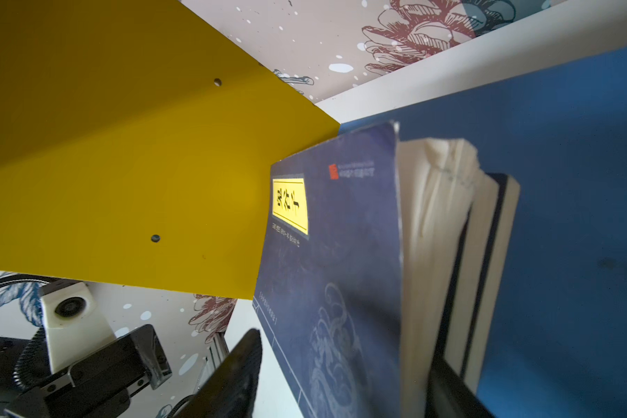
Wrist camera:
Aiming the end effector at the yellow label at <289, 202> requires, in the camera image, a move up.
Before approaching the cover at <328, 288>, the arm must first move 1 mm left and 4 mm up.
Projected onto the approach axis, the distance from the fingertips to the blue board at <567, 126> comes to 53 mm.
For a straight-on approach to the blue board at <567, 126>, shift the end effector 114 mm right and 68 mm up.
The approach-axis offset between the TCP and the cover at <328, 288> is 22 mm.
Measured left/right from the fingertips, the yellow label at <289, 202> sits 30 mm left.
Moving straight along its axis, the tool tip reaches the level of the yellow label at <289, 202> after 94 mm.
